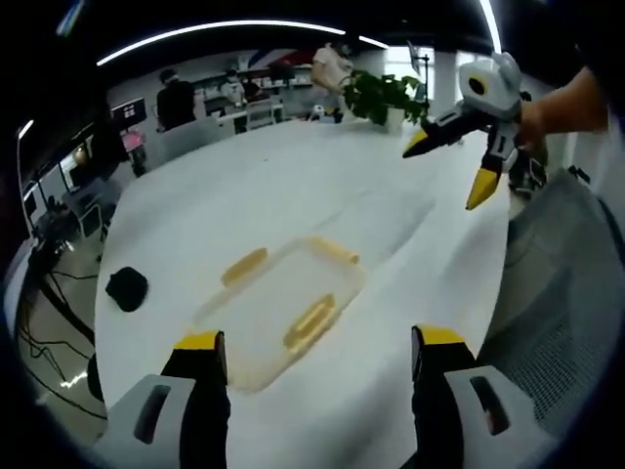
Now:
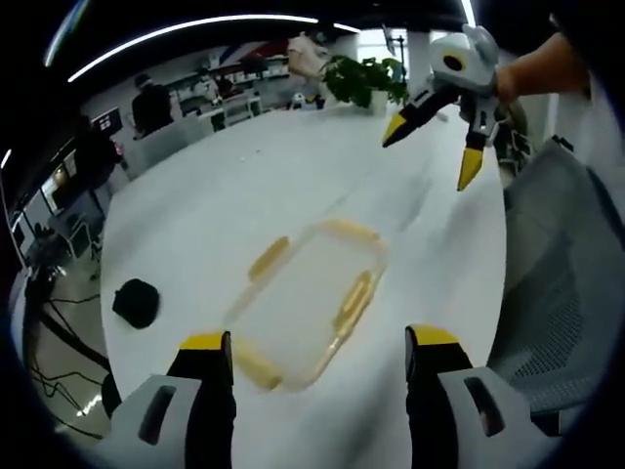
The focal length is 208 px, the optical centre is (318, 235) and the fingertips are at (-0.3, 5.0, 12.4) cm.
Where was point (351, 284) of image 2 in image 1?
[310, 305]
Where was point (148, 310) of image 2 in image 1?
[136, 296]
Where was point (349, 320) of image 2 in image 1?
[303, 340]
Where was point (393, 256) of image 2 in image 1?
[370, 280]
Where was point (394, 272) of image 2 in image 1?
[365, 297]
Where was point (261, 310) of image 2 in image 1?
[229, 314]
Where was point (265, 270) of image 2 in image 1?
[240, 277]
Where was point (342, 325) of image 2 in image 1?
[294, 344]
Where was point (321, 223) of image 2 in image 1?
[306, 238]
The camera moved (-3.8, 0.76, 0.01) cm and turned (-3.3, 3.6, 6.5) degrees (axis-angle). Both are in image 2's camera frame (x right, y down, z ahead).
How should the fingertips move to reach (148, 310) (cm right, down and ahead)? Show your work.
Same point in image 1: (136, 296)
Lens distortion: too large to triangulate
Depth by eye ≈ 17.8 cm
Right of the camera ≈ -20.7 cm
Down from the camera ≈ 9.2 cm
Offset = (right, down, depth) − fingertips = (-20.7, 9.2, 17.8) − (-0.3, 5.0, 12.4) = (-20.4, 4.2, 5.4) cm
Between the fingers? no
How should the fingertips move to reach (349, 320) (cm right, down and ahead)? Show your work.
Same point in image 1: (303, 340)
Lens distortion: small
With the camera's turn undone = (303, 340) rotated by (3.3, -3.6, -6.5) degrees = (301, 328)
Disparity in x = 301 − 349 = -48 px
Pixels from centre = 301 − 318 = -17 px
Depth = (focal length × move right − pixels from centre × move ahead) ÷ disparity = (208 × (-3.8) − (-17) × 0.01) ÷ (-48) = (-790.4 − (-0.17)) ÷ (-48) = -790.23 ÷ (-48) = 16.5 cm
Right of the camera ≈ 2.6 cm
Down from the camera ≈ 7.3 cm
Offset = (right, down, depth) − fingertips = (2.6, 7.3, 16.5) − (-0.3, 5.0, 12.4) = (2.9, 2.3, 4.1) cm
Between the fingers? no
